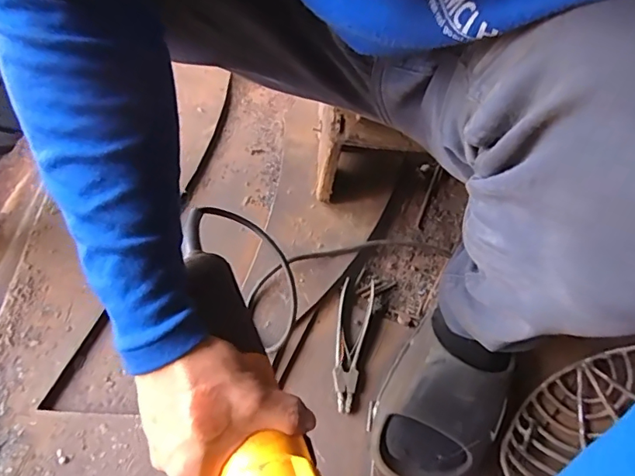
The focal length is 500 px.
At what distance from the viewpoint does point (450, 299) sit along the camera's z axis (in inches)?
19.07

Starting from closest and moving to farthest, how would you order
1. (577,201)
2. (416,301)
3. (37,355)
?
(577,201) < (37,355) < (416,301)

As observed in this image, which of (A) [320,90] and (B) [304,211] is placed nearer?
(A) [320,90]

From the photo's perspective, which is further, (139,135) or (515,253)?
(139,135)

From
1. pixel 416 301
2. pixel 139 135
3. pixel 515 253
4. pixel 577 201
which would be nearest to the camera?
pixel 577 201

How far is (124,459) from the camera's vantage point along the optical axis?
48.8cm

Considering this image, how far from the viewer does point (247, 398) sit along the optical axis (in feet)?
1.025

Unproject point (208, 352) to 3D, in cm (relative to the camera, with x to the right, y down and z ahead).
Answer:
(-6.8, 7.1, 31.4)

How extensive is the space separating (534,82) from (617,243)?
6.6cm

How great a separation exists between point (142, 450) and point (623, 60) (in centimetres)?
50.4

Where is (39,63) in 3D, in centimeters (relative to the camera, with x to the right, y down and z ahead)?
(-15.6, -9.8, 28.2)

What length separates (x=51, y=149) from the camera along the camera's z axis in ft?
0.980

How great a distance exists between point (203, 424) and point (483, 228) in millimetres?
203

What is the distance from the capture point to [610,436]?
276 mm

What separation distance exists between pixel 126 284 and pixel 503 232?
0.712 ft

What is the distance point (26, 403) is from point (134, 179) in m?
0.331

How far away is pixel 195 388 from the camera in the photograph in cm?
30.3

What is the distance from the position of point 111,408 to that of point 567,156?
49.7 centimetres

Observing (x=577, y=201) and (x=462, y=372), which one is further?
(x=462, y=372)

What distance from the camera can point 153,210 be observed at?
31.8 centimetres

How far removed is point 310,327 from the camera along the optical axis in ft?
1.976

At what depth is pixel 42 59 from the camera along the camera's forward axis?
28.1cm

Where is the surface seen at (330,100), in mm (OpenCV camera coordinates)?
(13, -135, 494)
